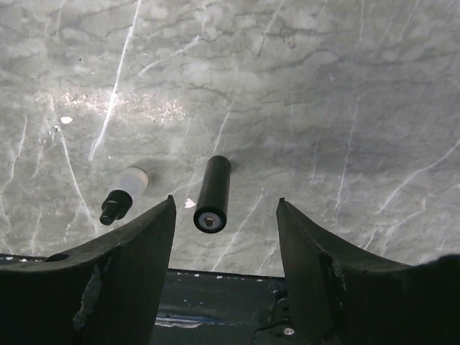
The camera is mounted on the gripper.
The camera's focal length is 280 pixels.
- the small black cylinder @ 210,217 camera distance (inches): 6
